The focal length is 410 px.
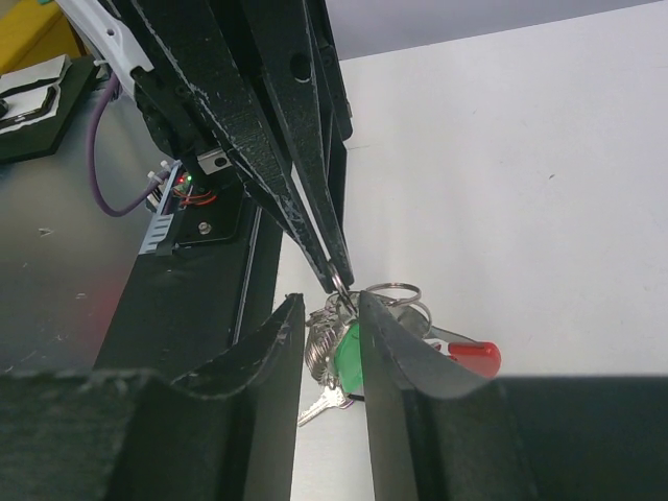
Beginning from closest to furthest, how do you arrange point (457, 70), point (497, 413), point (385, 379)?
point (497, 413) → point (385, 379) → point (457, 70)

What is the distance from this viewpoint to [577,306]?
0.314m

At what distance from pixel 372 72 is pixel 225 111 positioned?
0.492 metres

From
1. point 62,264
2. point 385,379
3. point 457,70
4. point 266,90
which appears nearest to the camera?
point 385,379

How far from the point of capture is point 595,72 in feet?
1.551

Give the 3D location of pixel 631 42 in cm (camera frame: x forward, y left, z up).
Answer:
(49.1, -36.1, 26.0)

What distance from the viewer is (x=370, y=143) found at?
1.581ft

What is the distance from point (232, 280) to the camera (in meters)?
0.398

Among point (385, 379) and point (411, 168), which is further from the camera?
point (411, 168)

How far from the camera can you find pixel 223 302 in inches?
15.15

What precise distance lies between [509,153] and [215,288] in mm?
331

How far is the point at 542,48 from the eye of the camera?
20.58 inches

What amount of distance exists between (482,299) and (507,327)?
1.19 inches

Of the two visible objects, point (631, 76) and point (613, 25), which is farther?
point (613, 25)

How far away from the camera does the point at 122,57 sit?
34.9 cm

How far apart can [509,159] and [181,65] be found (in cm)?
37.2

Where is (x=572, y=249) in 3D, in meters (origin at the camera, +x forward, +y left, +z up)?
(0.344, -0.202, 0.005)

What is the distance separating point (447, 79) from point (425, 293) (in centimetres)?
32.3

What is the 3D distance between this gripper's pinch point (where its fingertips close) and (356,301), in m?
0.015

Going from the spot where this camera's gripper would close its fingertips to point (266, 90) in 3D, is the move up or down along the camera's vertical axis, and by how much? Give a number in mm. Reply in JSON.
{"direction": "up", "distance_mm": 75}

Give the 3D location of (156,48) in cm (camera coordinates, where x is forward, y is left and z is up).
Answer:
(14.1, 6.3, 7.3)

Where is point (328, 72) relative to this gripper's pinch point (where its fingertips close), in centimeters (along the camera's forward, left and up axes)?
(2.7, 0.2, 9.7)

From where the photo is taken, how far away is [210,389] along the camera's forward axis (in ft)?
0.221

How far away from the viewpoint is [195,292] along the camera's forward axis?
15.64 inches

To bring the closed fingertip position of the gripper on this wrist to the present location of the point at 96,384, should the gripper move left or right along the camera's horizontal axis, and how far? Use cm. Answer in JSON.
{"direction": "left", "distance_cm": 1.8}

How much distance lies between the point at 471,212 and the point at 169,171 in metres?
0.380
